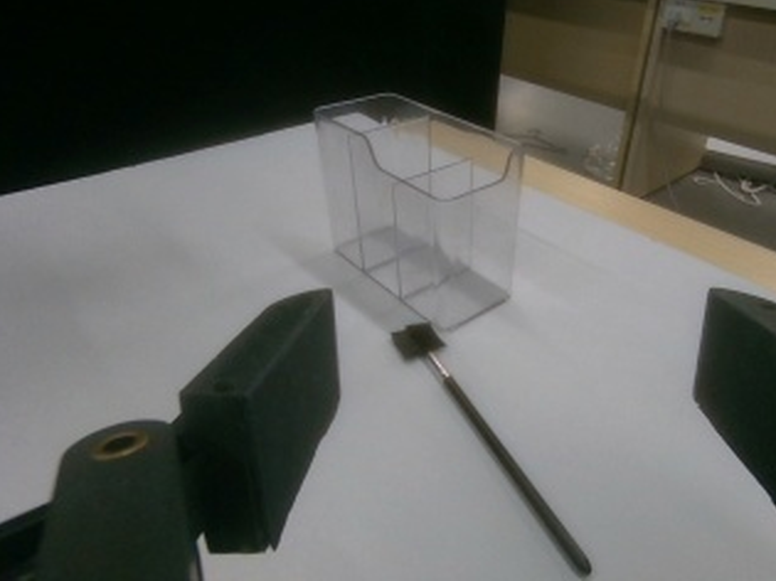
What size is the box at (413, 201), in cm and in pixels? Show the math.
Real span ≈ 12.5 cm
Edges: (405, 306), (422, 107)
Apparent span = √((422 - 405)² + (306 - 107)²) = 200 px
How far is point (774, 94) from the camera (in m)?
1.43
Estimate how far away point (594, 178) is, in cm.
207.6
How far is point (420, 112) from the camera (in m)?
0.34
